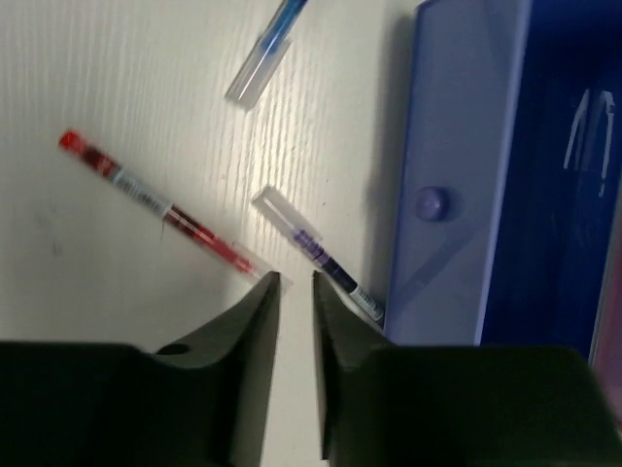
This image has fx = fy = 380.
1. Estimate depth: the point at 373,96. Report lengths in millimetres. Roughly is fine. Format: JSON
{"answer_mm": 229}
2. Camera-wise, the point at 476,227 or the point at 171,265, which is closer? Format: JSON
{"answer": "point at 476,227"}
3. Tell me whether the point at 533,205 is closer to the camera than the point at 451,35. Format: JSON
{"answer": false}
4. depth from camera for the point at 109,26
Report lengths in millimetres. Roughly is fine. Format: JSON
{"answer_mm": 179}
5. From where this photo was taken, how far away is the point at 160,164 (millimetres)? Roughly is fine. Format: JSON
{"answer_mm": 198}
